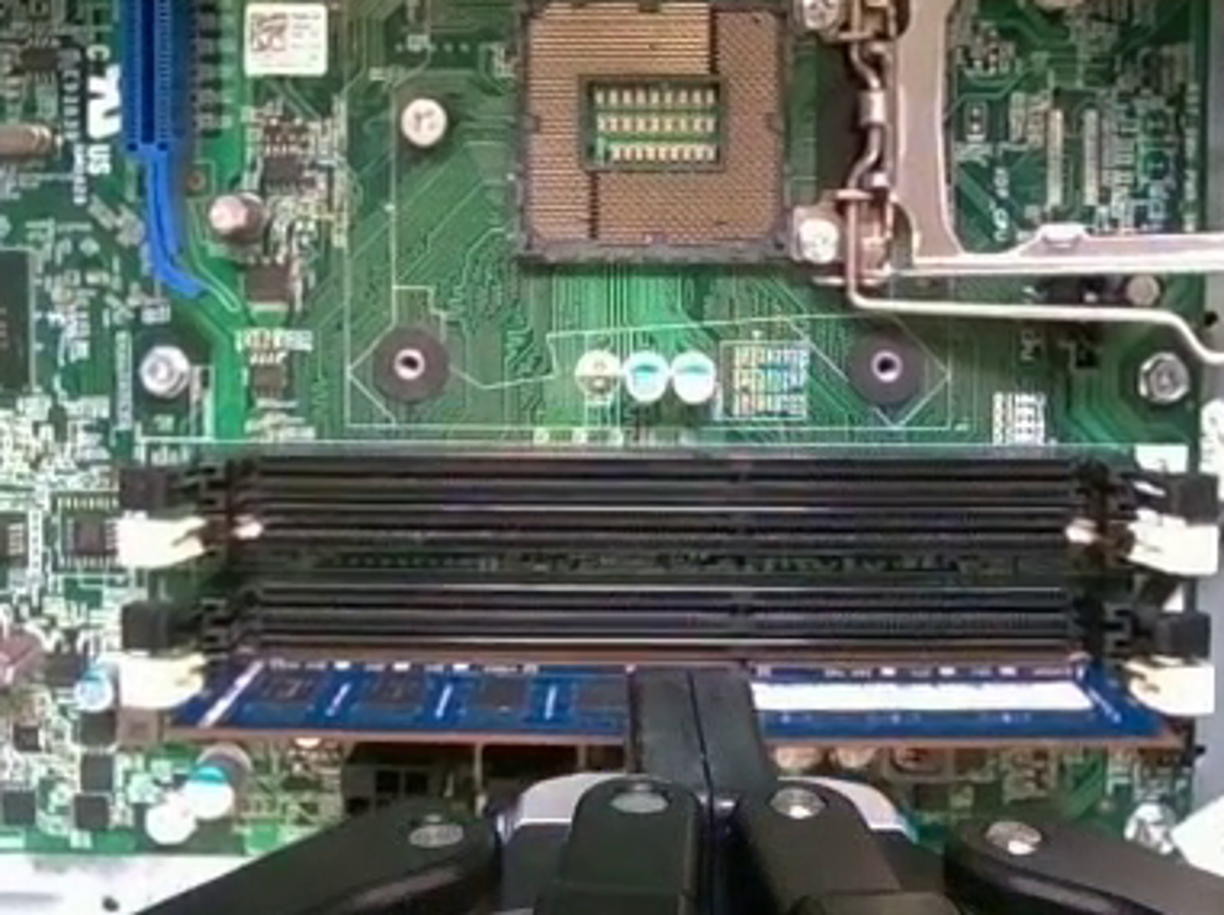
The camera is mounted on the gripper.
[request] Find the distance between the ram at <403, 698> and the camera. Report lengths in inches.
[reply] about 7.3 in
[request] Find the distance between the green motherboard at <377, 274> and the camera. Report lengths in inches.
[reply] about 7.9 in
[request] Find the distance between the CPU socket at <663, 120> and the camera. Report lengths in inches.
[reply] about 7.8 in
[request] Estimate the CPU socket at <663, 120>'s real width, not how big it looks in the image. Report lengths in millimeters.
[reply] about 40 mm
